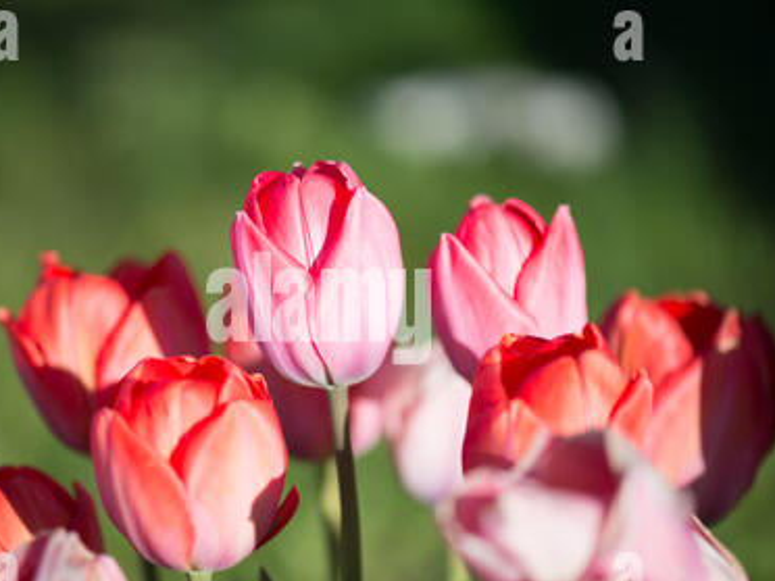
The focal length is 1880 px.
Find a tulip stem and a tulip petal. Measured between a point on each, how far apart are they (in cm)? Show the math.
Tulip stem: pixel (346, 500), depth ≈ 55.5 cm
Tulip petal: pixel (357, 292), depth ≈ 53.4 cm
Difference in the image plane ≈ 6.1 cm
Depth difference = 55.5 − 53.4 = 2.1 cm
Distance = √(difference in the image plane² + depth difference²) = √(6.1² + 2.1²) = 6.5 cm
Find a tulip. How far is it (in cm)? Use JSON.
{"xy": [590, 542], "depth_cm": 45.7}
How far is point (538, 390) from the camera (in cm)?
48.6
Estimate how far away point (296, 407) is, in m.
0.605
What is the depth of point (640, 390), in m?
0.491
